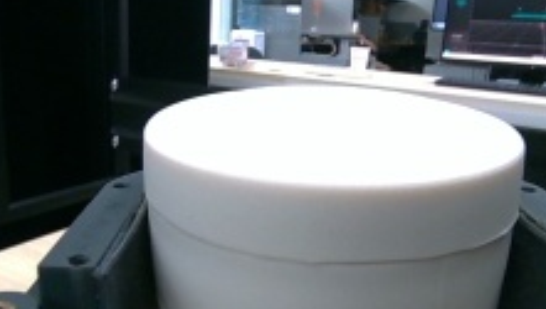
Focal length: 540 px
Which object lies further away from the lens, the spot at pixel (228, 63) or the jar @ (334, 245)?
the spot at pixel (228, 63)
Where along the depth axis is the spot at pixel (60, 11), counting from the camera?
1.39 m
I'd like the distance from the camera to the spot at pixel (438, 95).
1.49 m
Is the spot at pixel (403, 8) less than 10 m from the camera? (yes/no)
yes
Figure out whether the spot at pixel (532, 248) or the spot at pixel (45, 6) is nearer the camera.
the spot at pixel (532, 248)
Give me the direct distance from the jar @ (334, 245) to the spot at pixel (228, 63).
1.89 m
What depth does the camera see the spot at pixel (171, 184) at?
0.07 m
